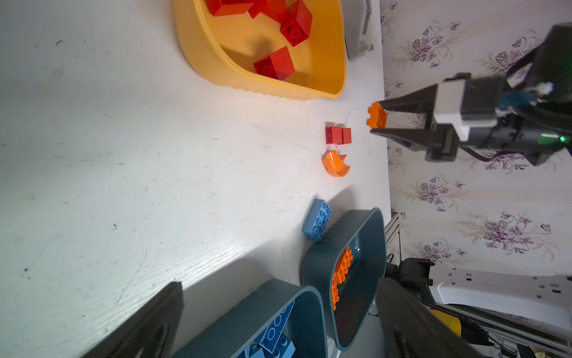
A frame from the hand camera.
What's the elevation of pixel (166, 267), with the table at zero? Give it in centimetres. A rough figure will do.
0 cm.
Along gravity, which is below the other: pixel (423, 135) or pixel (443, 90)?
Pixel (423, 135).
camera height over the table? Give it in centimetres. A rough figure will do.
21 cm.
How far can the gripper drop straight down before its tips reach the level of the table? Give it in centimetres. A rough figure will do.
15 cm.
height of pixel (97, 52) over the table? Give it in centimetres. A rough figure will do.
0 cm.
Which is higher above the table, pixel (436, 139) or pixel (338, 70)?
Pixel (436, 139).
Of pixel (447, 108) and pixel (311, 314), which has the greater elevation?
Pixel (447, 108).
